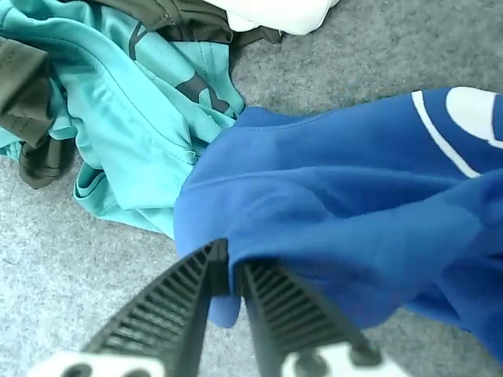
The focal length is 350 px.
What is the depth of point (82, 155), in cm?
24.7
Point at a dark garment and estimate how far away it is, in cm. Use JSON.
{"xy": [25, 93], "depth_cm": 18.9}
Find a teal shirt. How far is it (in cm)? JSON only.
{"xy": [142, 100], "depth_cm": 20.5}
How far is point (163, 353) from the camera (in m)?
0.08
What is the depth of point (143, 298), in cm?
9.9
